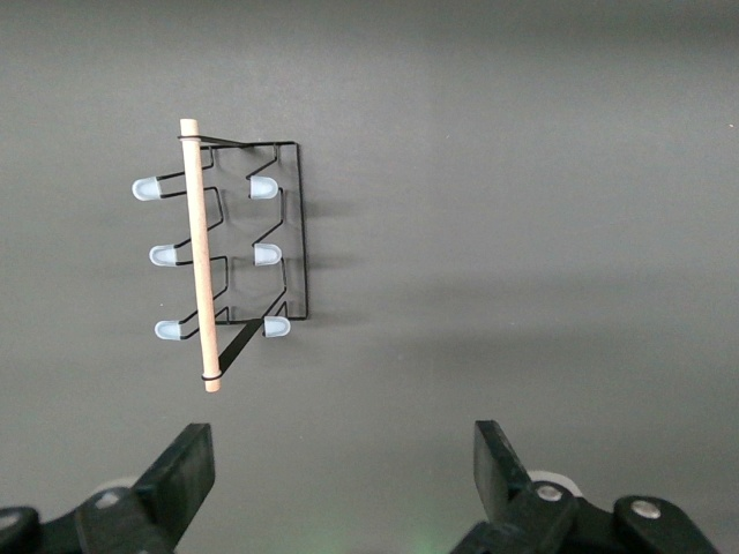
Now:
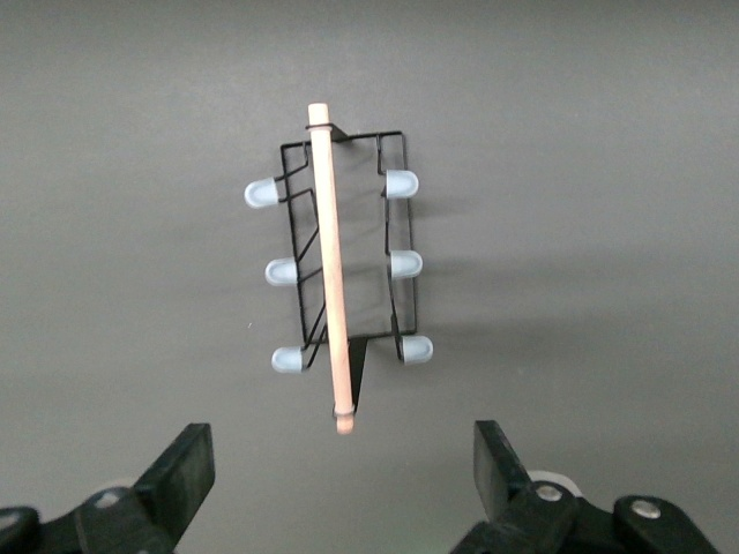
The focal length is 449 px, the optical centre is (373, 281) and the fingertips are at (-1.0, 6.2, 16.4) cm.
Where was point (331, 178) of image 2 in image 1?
[199, 180]
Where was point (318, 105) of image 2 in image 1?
[188, 120]
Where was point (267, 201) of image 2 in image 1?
[151, 196]
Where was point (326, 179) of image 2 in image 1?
[193, 181]
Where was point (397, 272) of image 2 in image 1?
[260, 262]
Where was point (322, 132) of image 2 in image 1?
[191, 142]
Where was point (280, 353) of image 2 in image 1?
[161, 325]
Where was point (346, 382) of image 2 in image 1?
[213, 351]
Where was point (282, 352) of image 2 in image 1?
[163, 324]
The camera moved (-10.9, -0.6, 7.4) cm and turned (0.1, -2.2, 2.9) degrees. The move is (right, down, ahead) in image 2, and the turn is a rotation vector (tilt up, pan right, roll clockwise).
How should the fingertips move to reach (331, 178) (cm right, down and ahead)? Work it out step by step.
Match in image 1: (199, 180)
Lens distortion: small
Without the rotation = (199, 180) rotated by (-0.1, 2.2, -2.9) degrees = (214, 191)
Shift in x = 214 - 331 = -117 px
Pixels from centre = 214 - 373 = -159 px
Depth = (focal length × move right - pixels from centre × move ahead) / shift = (449 × (-10.9) - (-159) × 7.4) / (-117) = (-4894.1 - (-1176.6)) / (-117) = -3717.5 / (-117) = 31.8 cm
Right of the camera = (x - centre x) × depth / focal length = (331 - 373) × 31.8 / 449 = -3.0 cm
Down from the camera = (y - centre y) × depth / focal length = (178 - 281) × 31.8 / 449 = -7.3 cm
From the fingertips = (right, down, depth) - fingertips = (-3.0, -7.3, 31.8) - (-1.0, 6.2, 16.4) = (-2.0, -13.5, 15.4) cm
Would the fingertips close on that exact spot? no
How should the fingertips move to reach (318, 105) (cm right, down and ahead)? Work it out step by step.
Match in image 1: (188, 120)
Lens distortion: small
Without the rotation = (188, 120) rotated by (-0.1, 2.2, -2.9) degrees = (200, 132)
Shift in x = 200 - 318 = -118 px
Pixels from centre = 200 - 373 = -173 px
Depth = (focal length × move right - pixels from centre × move ahead) / shift = (449 × (-10.9) - (-173) × 7.4) / (-118) = (-4894.1 - (-1280.2)) / (-118) = -3613.9 / (-118) = 30.6 cm
Right of the camera = (x - centre x) × depth / focal length = (318 - 373) × 30.6 / 449 = -3.7 cm
Down from the camera = (y - centre y) × depth / focal length = (105 - 281) × 30.6 / 449 = -12.0 cm
From the fingertips = (right, down, depth) - fingertips = (-3.7, -12.0, 30.6) - (-1.0, 6.2, 16.4) = (-2.7, -18.2, 14.2) cm
Would the fingertips close on that exact spot? no
